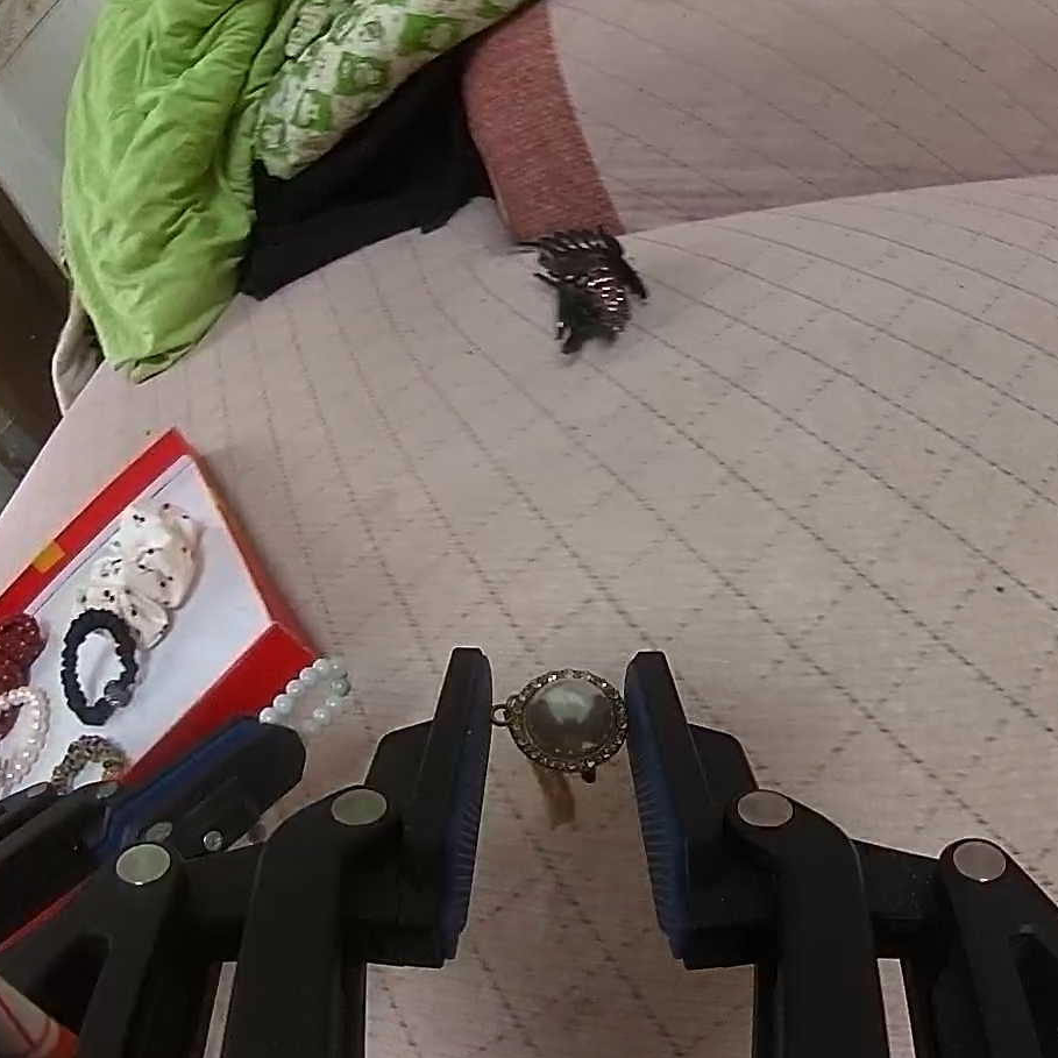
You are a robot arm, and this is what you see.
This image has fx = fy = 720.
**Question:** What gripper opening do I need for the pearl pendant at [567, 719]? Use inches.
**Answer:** Width-wise, the pearl pendant at [567, 719] comes in at 0.8 in.

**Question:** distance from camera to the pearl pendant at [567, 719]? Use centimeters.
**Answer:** From the lens, the pearl pendant at [567, 719] is about 12.1 cm away.

